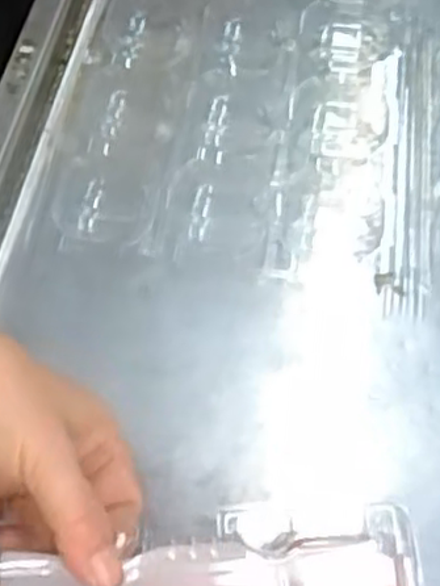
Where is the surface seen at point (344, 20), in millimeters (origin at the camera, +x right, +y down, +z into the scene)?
(82, -178, 507)

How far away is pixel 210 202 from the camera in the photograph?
472 mm

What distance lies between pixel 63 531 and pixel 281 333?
0.570 feet

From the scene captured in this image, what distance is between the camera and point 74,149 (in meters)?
0.468

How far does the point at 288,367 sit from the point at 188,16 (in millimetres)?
255

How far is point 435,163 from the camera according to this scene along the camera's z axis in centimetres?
47.2

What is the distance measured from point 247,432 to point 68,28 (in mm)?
299

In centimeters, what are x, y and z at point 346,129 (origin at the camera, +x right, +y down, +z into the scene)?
(7.8, -10.1, 48.9)

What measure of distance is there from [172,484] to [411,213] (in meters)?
0.193

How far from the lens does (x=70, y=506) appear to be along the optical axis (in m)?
0.312

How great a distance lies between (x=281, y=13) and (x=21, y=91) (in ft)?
0.576

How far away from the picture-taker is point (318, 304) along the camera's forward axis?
0.449 m

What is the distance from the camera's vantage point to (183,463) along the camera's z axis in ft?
1.393

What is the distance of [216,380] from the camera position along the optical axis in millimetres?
442

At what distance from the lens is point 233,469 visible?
422mm

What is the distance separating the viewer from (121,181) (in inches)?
18.98

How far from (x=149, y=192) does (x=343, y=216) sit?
11.5cm

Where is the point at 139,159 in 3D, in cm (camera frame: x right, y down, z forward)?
(-4.8, -8.0, 48.1)
